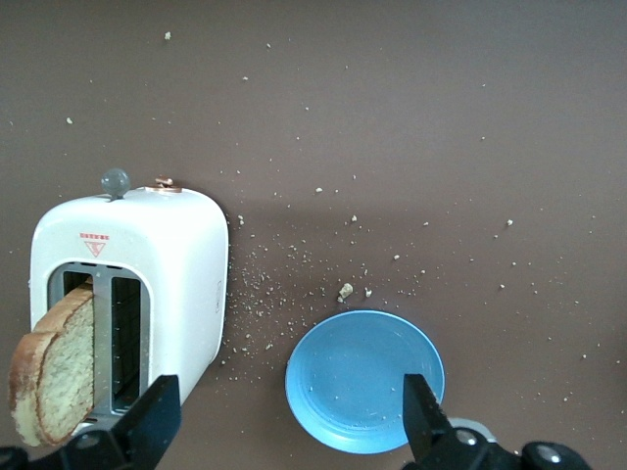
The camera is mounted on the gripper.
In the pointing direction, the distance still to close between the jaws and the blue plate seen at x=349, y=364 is thirty-one centimetres.
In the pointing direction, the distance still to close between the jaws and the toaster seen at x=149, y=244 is fourteen centimetres.
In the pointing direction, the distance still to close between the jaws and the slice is ten centimetres.
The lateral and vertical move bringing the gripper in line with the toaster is twelve centimetres to the left and five centimetres up.
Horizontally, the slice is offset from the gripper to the left.
